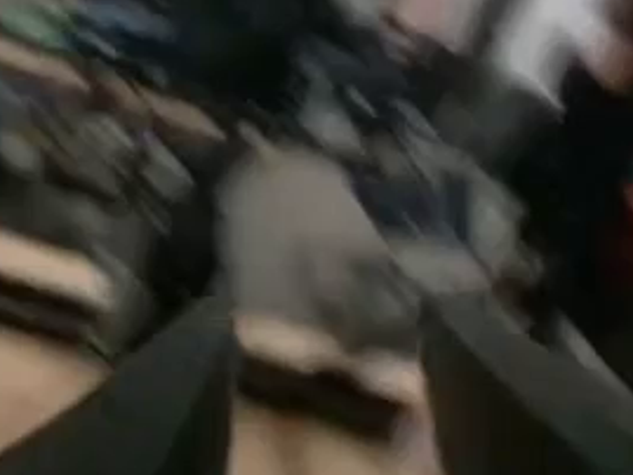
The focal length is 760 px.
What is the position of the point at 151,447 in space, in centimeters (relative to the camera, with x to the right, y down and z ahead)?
(-1.4, 1.7, 6.3)

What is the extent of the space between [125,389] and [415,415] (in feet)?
2.807

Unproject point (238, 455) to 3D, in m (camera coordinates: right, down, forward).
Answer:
(-0.074, 0.202, 0.716)

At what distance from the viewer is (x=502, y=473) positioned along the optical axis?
0.269ft

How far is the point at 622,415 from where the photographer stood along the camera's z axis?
0.073 meters

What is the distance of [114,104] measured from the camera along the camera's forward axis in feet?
5.542

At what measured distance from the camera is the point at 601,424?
0.071 metres

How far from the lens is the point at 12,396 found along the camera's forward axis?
2.163 feet

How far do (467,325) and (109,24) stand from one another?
361mm

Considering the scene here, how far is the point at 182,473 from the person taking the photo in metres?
0.068

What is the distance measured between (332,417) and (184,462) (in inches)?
31.14

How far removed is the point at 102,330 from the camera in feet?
2.553

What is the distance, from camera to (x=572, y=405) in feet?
0.245

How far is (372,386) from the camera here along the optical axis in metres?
0.899

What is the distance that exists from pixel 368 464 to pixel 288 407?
0.102 m

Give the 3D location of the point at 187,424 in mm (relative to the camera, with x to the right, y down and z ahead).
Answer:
(-12, 17, 69)
